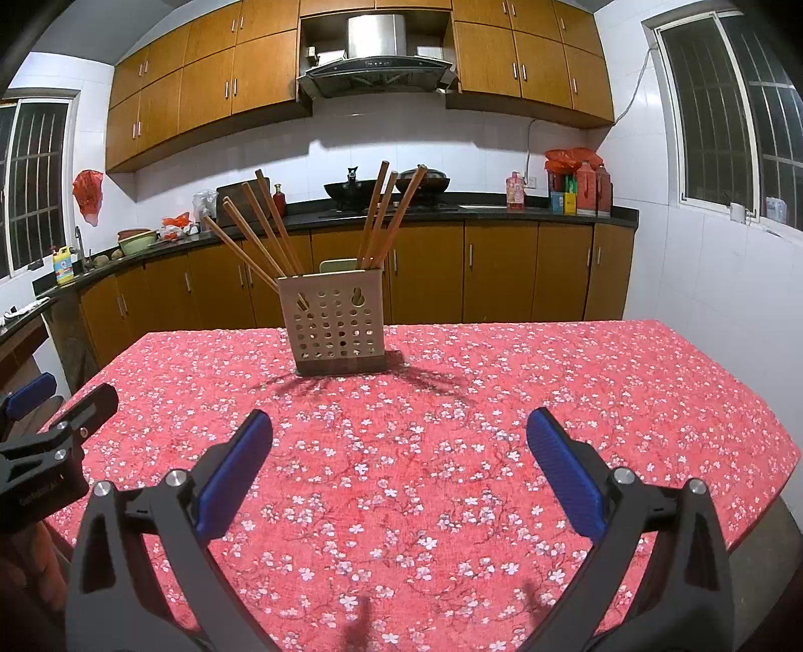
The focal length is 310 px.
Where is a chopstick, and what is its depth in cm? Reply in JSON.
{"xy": [375, 263], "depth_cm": 35.7}
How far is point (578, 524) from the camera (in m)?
0.062
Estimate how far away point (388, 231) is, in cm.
33.6
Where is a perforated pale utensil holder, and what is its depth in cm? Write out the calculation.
Pixel: (336, 336)
Endpoints: (286, 326), (383, 319)
Size in the image = √((383 − 286)² + (326 − 319)²) = 97 px
Real size ≈ 12.6 cm
Distance from the camera = focal length × real size ÷ size in the image = 310 × 12.6 ÷ 97 = 40.3 cm
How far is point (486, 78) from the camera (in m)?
1.281
